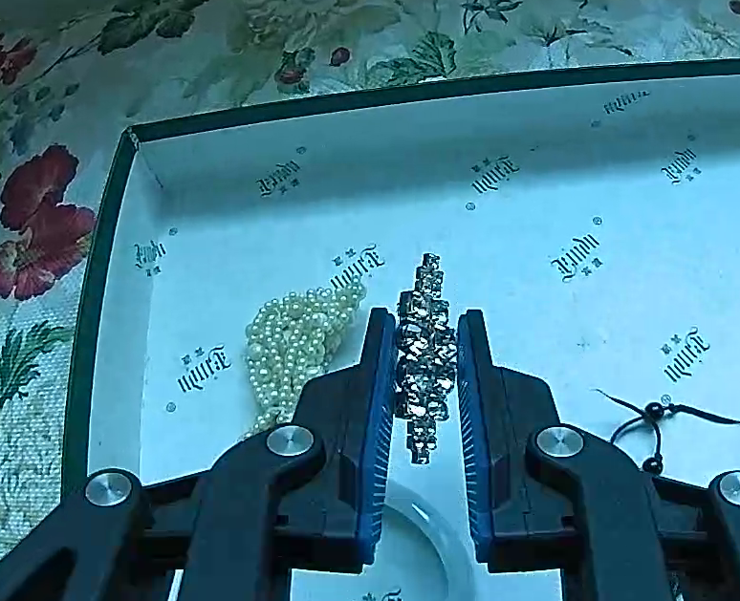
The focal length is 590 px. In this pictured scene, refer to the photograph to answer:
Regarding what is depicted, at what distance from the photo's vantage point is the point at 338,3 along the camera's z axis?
10.57 inches

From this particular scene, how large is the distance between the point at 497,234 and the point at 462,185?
0.075 feet

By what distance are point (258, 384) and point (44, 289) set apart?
103 millimetres

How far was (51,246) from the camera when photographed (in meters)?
0.225

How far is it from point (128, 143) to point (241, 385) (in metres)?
0.090

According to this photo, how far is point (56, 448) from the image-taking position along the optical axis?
0.579ft

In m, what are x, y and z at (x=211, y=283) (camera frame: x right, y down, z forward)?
(-0.054, -0.005, 0.196)

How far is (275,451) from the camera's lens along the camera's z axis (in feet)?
0.274

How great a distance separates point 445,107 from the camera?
0.612 ft

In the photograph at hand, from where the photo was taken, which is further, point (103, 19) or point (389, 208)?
point (103, 19)

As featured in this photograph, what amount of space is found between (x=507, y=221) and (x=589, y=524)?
0.139 meters

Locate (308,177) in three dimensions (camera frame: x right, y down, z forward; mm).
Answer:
(-22, -43, 207)

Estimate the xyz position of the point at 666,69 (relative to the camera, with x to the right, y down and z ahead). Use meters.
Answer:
(0.103, -0.078, 0.175)

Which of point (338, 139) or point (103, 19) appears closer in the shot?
point (338, 139)

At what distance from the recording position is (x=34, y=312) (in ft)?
0.654

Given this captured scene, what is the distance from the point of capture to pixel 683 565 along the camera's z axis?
0.068 meters

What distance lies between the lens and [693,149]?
19.7cm

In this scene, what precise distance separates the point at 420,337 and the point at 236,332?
80mm

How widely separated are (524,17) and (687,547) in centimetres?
24.2

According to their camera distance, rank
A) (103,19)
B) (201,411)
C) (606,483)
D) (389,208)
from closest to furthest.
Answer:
1. (606,483)
2. (201,411)
3. (389,208)
4. (103,19)

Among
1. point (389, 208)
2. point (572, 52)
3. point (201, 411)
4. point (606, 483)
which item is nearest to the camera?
point (606, 483)

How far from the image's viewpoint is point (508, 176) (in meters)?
0.201

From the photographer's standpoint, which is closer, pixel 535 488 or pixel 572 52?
pixel 535 488
